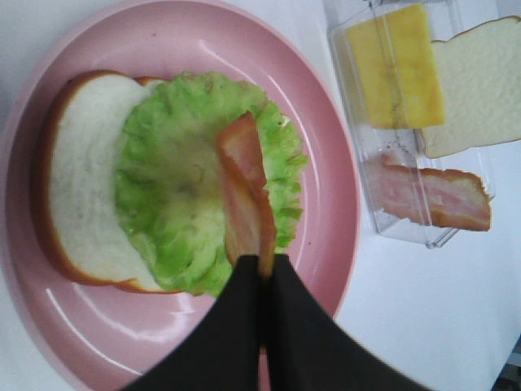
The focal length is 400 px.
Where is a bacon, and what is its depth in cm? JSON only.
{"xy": [457, 199], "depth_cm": 27.3}
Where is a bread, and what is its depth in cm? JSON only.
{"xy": [478, 63], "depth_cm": 34.3}
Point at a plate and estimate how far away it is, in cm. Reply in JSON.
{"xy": [102, 334], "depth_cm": 18.5}
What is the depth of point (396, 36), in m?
0.27
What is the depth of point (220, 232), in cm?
20.4
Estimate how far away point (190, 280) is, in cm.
19.2
